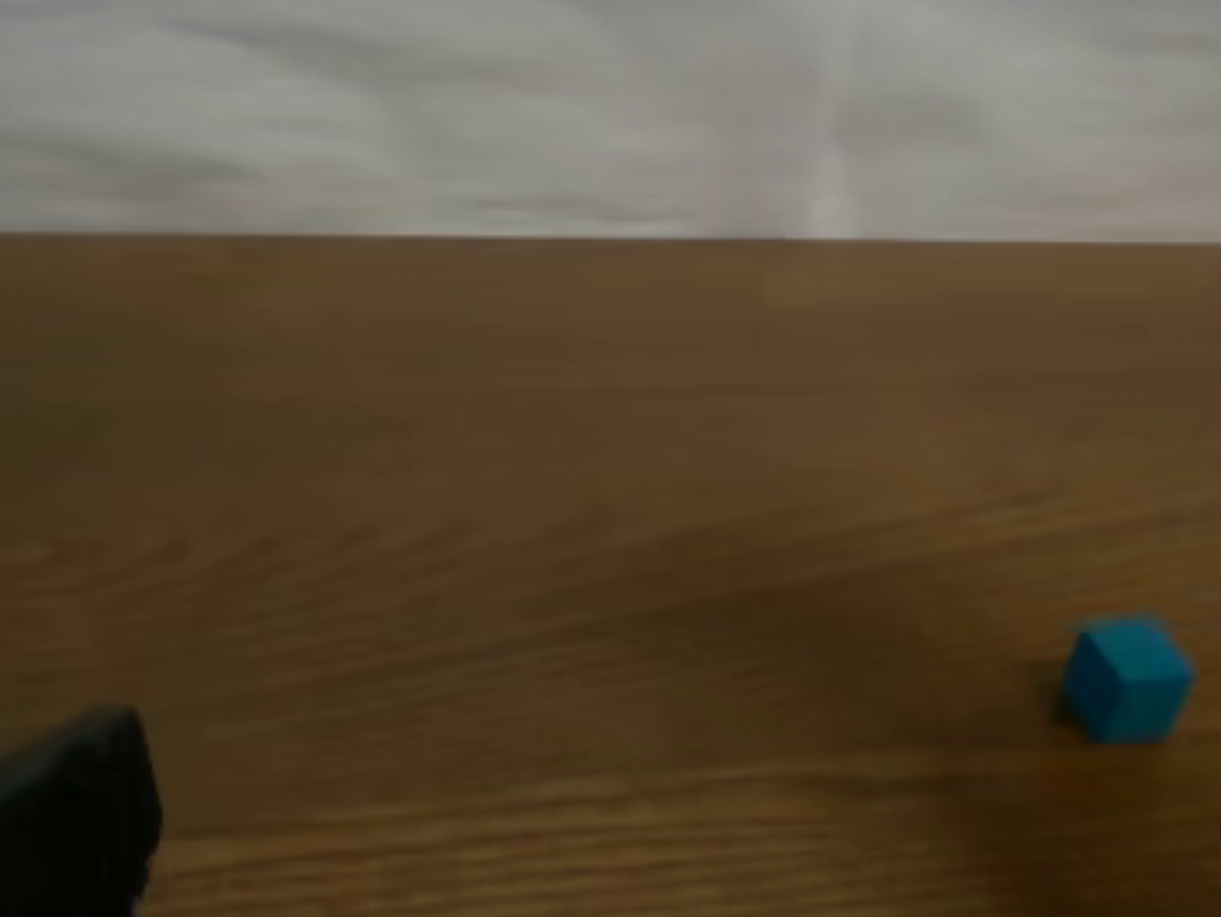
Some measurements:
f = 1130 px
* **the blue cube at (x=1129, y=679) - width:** 3.6 centimeters
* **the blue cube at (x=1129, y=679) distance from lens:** 33.8 centimeters
